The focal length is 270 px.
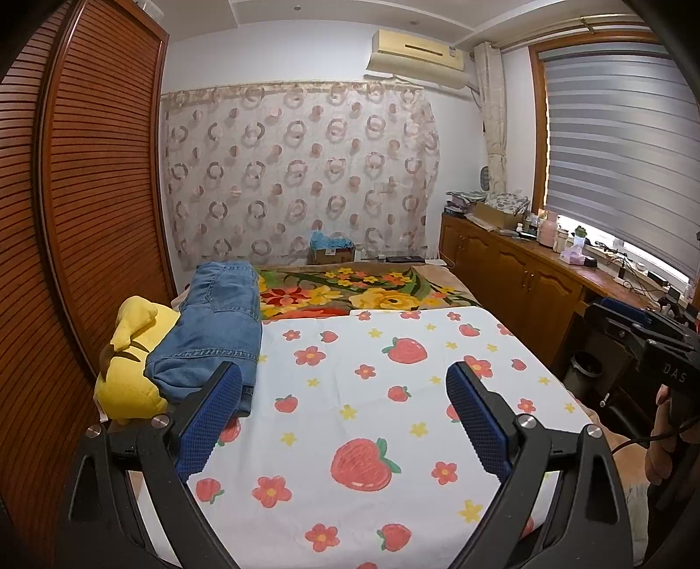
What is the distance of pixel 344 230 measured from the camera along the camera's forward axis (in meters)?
2.059

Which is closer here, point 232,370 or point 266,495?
point 232,370

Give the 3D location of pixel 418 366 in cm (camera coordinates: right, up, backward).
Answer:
(12.4, -11.9, -41.8)

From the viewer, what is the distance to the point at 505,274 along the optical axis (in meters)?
1.471

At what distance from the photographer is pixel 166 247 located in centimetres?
107.3

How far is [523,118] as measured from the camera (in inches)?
53.92

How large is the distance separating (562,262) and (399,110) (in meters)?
1.570

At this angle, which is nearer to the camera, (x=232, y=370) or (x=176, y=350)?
(x=232, y=370)

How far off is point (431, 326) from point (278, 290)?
86.0 cm

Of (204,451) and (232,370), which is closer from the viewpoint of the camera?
(204,451)

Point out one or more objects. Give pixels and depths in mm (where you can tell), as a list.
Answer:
- yellow plush toy (131,350): 478 mm
- strawberry-print sheet (363,394): 363 mm
- low wooden cabinet (516,272): 1368 mm
- flowered blanket (372,293): 1235 mm
- cardboard box (333,252): 1918 mm
- wooden slatted wardrobe (88,197)

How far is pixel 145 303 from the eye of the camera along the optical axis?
570mm

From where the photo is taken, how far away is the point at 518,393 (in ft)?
1.138

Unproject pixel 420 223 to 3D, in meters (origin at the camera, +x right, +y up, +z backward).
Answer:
(0.633, 0.572, -2.092)

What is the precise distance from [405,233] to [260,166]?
124.3 centimetres

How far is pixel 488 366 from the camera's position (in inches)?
16.27

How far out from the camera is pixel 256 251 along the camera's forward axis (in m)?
2.008

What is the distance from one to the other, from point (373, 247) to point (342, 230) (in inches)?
11.38
